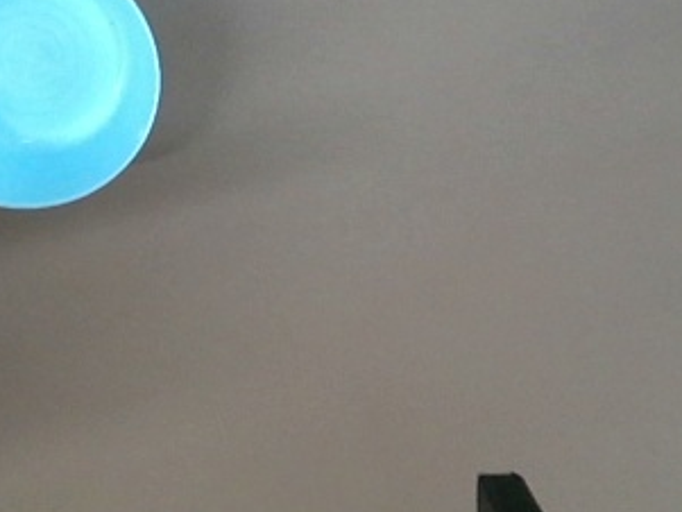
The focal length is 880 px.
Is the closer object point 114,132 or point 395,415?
point 114,132

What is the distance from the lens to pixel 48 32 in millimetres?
403

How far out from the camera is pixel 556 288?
53.2 centimetres

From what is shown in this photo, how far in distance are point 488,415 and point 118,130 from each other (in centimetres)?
29.4

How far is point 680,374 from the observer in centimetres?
58.3

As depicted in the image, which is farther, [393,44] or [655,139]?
[655,139]

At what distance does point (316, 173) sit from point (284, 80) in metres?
0.054

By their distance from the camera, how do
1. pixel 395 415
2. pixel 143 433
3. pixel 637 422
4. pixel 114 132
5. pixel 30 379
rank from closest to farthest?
pixel 114 132 < pixel 30 379 < pixel 143 433 < pixel 395 415 < pixel 637 422

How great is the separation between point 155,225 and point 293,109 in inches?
3.75

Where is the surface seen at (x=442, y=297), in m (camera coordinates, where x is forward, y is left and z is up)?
(0.518, -0.058, -0.023)

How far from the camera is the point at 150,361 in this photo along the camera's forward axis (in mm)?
494

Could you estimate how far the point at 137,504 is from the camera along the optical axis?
533 mm

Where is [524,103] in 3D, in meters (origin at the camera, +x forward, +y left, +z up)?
(0.477, -0.099, 0.083)

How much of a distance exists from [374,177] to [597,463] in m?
0.261

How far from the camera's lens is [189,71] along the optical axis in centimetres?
43.0

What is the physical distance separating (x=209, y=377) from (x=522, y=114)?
0.229 m

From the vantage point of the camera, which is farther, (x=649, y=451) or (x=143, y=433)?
(x=649, y=451)

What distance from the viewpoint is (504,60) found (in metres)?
0.463

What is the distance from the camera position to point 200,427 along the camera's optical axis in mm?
519

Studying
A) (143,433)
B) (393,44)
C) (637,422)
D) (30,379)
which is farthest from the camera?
(637,422)

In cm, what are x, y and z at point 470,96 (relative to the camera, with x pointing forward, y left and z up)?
(46.8, -6.8, 8.6)

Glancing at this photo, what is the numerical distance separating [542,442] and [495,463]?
33 millimetres

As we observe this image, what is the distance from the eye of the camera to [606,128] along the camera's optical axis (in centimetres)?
49.4
